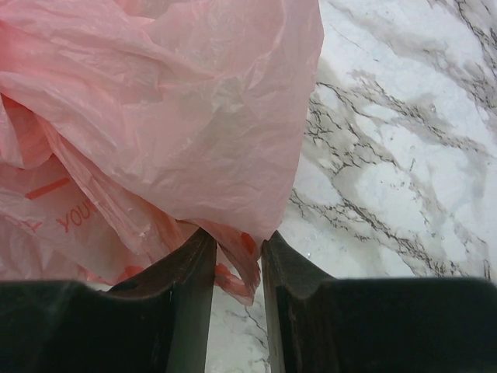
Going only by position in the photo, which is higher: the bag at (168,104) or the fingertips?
The bag at (168,104).

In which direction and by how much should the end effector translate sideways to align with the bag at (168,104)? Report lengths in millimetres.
31 millimetres left.

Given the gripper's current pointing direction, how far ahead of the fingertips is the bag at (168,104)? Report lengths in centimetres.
3.7 centimetres.

